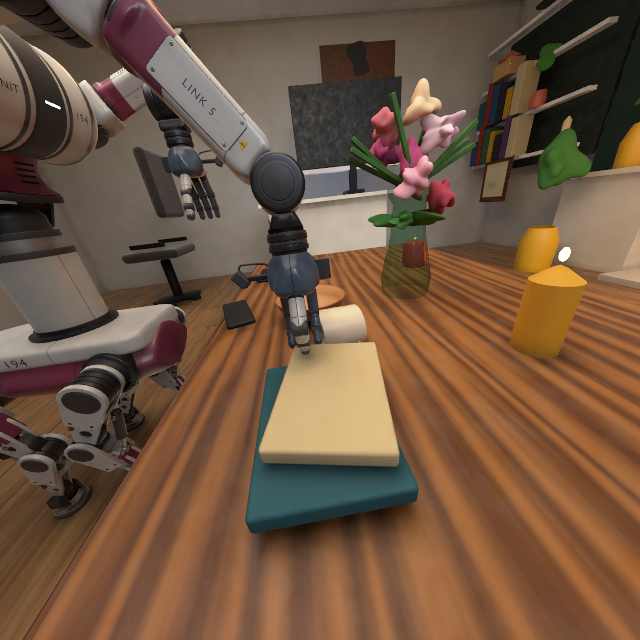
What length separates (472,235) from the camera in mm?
3830

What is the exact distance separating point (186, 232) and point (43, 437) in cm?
332.3

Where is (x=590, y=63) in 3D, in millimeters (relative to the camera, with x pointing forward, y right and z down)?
(2151, 2501, -2372)

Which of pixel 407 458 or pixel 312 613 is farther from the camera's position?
pixel 407 458

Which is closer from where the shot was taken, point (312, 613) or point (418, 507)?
point (312, 613)

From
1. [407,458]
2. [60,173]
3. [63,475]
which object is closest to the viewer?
[407,458]

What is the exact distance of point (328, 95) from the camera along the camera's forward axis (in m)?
2.276

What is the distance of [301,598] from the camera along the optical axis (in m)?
0.185

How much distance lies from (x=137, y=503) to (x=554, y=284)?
63.1cm

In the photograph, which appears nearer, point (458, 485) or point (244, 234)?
point (458, 485)

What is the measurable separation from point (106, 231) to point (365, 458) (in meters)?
4.444

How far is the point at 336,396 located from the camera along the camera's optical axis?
28.8 centimetres

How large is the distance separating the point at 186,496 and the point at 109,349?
52.1 centimetres

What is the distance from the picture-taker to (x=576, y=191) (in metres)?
2.202

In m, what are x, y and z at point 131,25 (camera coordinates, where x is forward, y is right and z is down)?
(0.235, -0.191, -0.298)

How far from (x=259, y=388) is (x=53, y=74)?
80.7 centimetres

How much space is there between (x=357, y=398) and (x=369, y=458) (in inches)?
2.78

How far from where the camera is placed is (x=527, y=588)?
0.177 meters

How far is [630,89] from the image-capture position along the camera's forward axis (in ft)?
6.371

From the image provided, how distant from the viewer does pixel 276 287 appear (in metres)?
0.331

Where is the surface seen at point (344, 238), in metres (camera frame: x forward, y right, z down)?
(2.265, 0.238, -0.793)

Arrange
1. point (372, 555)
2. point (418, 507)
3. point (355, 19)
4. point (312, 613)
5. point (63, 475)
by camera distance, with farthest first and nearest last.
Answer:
point (355, 19)
point (63, 475)
point (418, 507)
point (372, 555)
point (312, 613)

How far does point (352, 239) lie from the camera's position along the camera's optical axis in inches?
89.66
